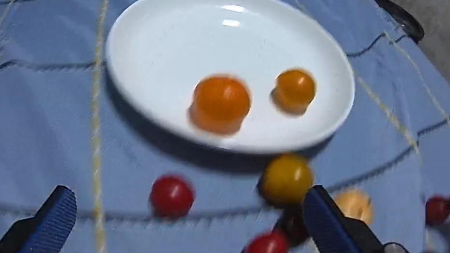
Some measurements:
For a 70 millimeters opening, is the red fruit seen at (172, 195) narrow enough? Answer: Yes.
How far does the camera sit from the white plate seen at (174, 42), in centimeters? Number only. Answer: 32.6
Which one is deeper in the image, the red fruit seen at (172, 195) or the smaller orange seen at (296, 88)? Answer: smaller orange
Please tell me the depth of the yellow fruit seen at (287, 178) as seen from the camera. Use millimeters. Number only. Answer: 200
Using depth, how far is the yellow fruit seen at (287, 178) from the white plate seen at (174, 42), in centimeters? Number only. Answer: 19.6
